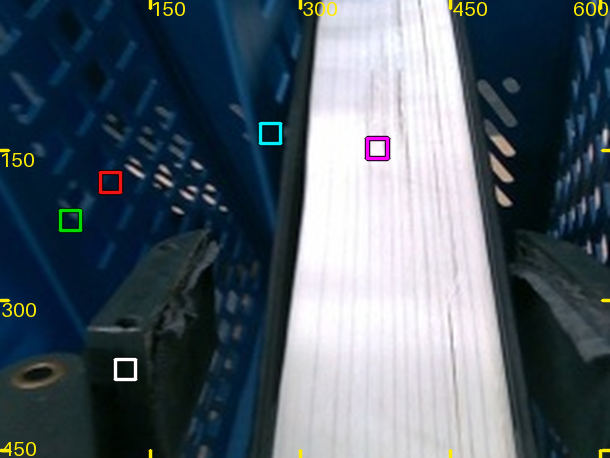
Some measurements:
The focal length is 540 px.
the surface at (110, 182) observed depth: 202 mm
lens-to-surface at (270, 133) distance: 115 mm
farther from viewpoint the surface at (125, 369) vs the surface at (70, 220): The surface at (70, 220)
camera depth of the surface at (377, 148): 97 mm
